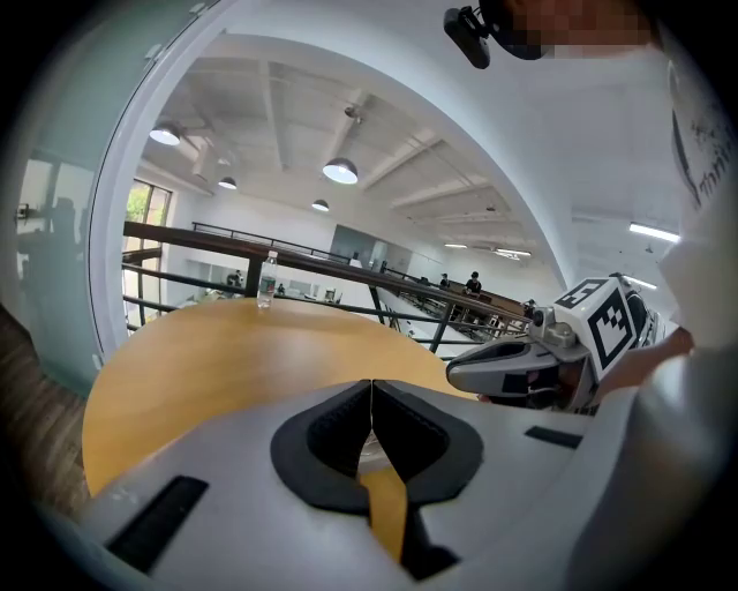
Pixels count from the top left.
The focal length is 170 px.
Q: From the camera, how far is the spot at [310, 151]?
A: approximately 467 cm
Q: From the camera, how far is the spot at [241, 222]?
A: approximately 629 cm
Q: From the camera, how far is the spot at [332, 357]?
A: approximately 53 cm
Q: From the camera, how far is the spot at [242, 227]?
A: approximately 640 cm
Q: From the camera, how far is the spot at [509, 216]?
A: approximately 464 cm
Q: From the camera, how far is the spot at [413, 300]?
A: approximately 770 cm
